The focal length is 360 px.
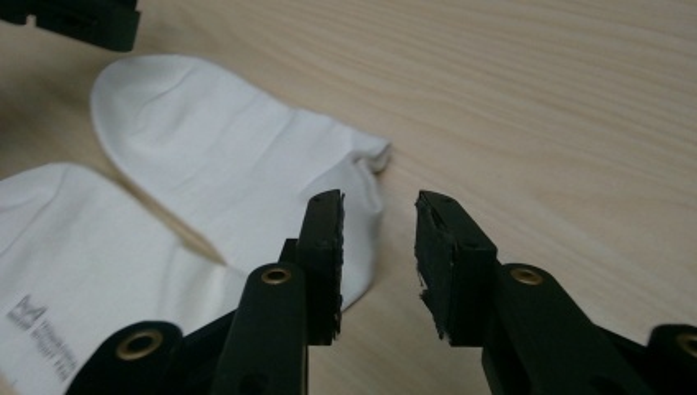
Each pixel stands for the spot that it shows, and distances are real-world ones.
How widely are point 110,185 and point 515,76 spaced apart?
21.7cm

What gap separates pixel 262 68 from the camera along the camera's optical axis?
213 millimetres

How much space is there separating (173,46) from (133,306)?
171 millimetres

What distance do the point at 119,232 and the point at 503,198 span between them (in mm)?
176

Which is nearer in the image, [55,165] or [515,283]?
[515,283]

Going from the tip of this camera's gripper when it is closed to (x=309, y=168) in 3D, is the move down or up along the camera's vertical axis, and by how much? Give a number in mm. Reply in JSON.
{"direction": "up", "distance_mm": 20}

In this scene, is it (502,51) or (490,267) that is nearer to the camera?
(490,267)

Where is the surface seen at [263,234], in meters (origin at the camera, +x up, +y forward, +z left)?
(-0.017, 0.159, 0.037)

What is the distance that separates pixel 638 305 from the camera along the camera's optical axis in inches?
5.01

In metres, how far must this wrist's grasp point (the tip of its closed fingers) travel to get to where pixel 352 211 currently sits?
0.04

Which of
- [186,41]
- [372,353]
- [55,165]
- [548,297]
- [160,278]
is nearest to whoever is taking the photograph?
[548,297]

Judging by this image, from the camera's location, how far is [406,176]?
165 mm

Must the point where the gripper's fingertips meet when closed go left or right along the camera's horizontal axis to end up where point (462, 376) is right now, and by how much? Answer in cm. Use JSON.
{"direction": "right", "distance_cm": 3.1}

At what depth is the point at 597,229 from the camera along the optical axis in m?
0.14

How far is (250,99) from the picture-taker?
201 mm

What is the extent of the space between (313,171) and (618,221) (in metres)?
0.13

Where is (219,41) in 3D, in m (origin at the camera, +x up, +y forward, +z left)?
(0.101, 0.231, 0.083)

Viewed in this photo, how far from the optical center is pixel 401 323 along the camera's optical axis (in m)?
0.13

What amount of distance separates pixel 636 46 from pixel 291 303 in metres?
0.23

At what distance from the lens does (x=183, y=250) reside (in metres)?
0.15

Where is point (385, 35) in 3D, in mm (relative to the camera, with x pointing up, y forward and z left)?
(97, 214, -23)

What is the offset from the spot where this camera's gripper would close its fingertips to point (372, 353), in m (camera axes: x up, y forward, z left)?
(-0.050, 0.018, 0.000)

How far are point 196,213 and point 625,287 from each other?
18.0 centimetres

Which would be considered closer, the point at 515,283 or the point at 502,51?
the point at 515,283

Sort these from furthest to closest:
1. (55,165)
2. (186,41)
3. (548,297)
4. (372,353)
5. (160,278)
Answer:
(186,41), (55,165), (160,278), (372,353), (548,297)

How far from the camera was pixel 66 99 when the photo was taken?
0.22 m

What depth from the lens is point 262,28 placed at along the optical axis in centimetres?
23.2
